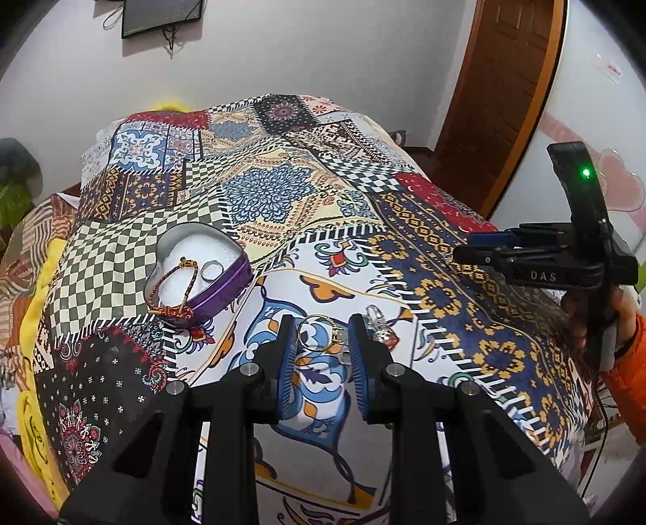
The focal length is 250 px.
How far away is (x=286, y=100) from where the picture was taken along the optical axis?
649 mm

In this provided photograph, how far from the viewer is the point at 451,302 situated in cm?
18.2

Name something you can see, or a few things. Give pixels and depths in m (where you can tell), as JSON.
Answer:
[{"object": "gold ring", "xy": [335, 334]}, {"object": "silver ring", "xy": [212, 269]}, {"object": "orange sleeve", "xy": [629, 355]}, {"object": "patchwork bedspread", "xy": [282, 193], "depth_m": 0.310}, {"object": "red-gold cord bracelet", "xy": [173, 291]}, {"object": "purple heart-shaped tin", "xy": [220, 291], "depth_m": 0.193}]

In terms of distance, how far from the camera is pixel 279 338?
100mm

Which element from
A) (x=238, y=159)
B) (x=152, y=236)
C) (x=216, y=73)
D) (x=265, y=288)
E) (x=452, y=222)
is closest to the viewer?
(x=265, y=288)

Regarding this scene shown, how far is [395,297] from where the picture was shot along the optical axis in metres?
0.186

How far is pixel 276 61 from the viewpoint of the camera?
1.015 m

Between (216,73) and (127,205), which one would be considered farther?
(216,73)

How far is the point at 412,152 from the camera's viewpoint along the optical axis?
1.998 meters

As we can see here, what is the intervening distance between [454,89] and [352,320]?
2.274 metres

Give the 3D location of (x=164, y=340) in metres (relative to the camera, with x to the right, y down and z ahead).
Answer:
(-0.142, 0.071, 0.179)

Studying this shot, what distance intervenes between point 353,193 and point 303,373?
225 millimetres

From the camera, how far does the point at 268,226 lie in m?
0.272

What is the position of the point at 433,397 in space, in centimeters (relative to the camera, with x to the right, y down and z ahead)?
(3.6, 4.5, 6.7)

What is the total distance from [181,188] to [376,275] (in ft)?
1.179

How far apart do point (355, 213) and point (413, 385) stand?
21.7 cm

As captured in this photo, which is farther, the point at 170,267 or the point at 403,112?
the point at 403,112

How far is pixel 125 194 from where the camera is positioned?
0.315 meters
